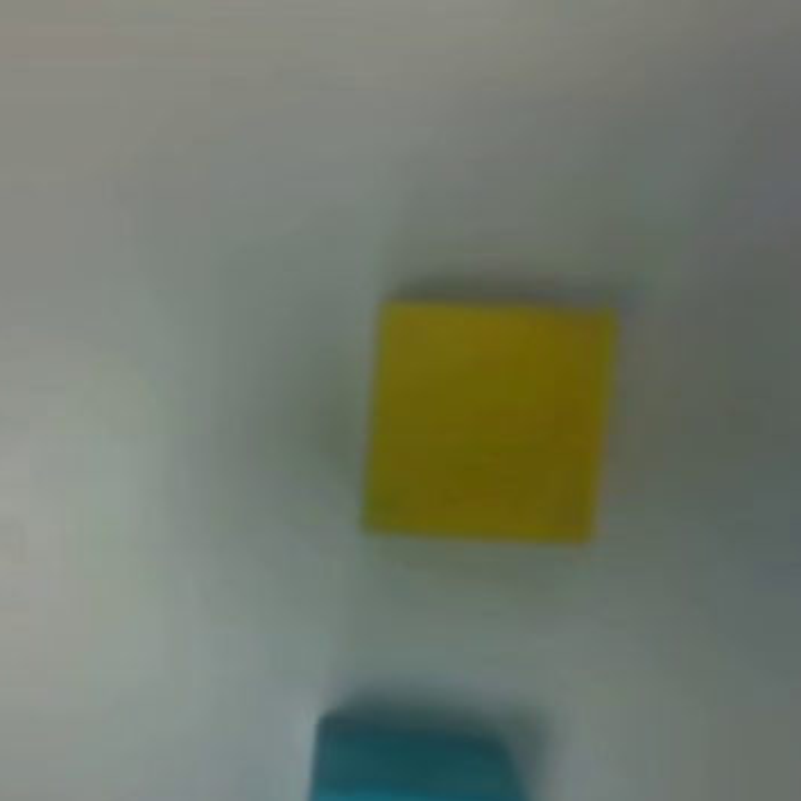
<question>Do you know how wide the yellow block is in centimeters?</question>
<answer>About 3.8 cm</answer>
